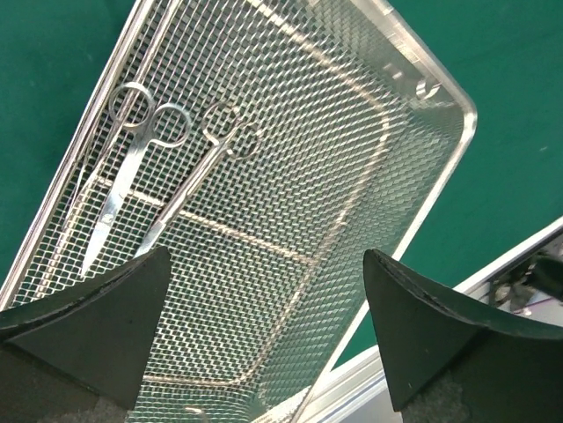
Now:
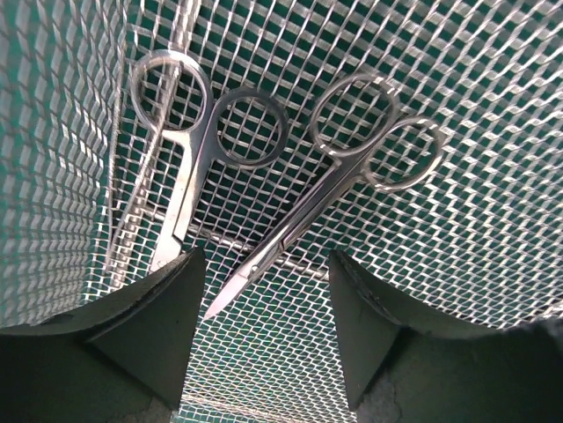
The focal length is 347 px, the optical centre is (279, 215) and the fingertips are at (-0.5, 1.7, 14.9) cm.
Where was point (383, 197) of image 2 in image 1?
[237, 166]
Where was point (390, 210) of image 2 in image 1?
[240, 174]
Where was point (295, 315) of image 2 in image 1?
[196, 265]
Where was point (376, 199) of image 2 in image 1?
[233, 167]
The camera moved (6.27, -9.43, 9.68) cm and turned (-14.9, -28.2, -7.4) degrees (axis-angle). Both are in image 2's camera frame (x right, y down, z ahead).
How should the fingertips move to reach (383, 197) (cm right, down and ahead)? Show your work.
Match in image 1: (237, 166)
Lens distortion: small
Corrected for the turn = (237, 166) rotated by (14.9, 28.2, 7.4) degrees = (433, 65)
Parallax in y = 65 - 197 = -132 px
Pixels from centre = 65 - 215 = -150 px
Depth = (focal length * move down - pixels from centre * move ahead) / parallax = (347 * (-9.43) - (-150) * 9.68) / (-132) = (-3272.21 - (-1452)) / (-132) = -1820.21 / (-132) = 13.8 cm
Right of the camera = (x - centre x) * depth / focal length = (383 - 279) * 13.8 / 347 = 4.1 cm
Down from the camera = (y - centre y) * depth / focal length = (197 - 215) * 13.8 / 347 = -0.7 cm
From the fingertips = (right, down, depth) - fingertips = (4.1, -0.7, 13.8) - (-0.5, 1.7, 14.9) = (4.6, -2.4, -1.1) cm
Is that point where the fingertips would close? no
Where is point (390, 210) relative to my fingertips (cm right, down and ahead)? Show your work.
Match in image 1: (240, 174)
Lens distortion: small
Corrected for the turn = (240, 174) rotated by (14.9, 28.2, 7.4) degrees = (435, 75)
Parallax in y = 75 - 210 = -135 px
Pixels from centre = 75 - 215 = -140 px
Depth = (focal length * move down - pixels from centre * move ahead) / parallax = (347 * (-9.43) - (-140) * 9.68) / (-135) = (-3272.21 - (-1355.2)) / (-135) = -1917.01 / (-135) = 14.2 cm
Right of the camera = (x - centre x) * depth / focal length = (390 - 279) * 14.2 / 347 = 4.5 cm
Down from the camera = (y - centre y) * depth / focal length = (210 - 215) * 14.2 / 347 = -0.2 cm
From the fingertips = (right, down, depth) - fingertips = (4.5, -0.2, 14.2) - (-0.5, 1.7, 14.9) = (5.0, -1.9, -0.7) cm
Is that point where the fingertips would close? no
